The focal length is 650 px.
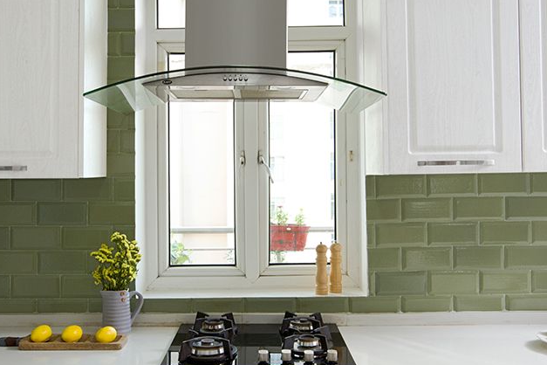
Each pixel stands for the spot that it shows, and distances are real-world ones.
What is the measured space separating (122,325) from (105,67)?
100cm

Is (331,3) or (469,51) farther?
(331,3)

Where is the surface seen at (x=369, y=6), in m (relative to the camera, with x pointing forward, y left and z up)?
(2.45, -0.36, 0.66)

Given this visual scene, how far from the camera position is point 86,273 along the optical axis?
102 inches

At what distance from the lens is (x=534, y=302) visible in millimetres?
2625

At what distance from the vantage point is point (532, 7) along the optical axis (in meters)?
2.28

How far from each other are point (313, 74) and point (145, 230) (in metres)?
1.22

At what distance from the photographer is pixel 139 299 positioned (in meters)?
2.49

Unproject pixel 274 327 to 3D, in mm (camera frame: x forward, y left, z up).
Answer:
(2574, -3, -578)

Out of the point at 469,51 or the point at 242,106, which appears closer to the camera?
the point at 469,51

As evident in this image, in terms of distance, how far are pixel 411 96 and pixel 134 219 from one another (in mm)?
1180

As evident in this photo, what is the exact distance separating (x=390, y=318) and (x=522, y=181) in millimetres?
763

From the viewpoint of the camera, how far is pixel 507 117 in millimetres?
2273

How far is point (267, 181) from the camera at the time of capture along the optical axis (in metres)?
2.83

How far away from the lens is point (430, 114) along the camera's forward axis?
2279 millimetres

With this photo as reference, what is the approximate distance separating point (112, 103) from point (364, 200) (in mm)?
1101

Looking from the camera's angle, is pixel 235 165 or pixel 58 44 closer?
pixel 58 44

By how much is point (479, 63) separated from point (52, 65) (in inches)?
58.2

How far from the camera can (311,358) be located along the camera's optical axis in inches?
81.4

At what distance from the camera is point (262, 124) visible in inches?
111

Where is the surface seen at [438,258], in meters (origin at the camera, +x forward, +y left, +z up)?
(2.63, -0.66, -0.30)
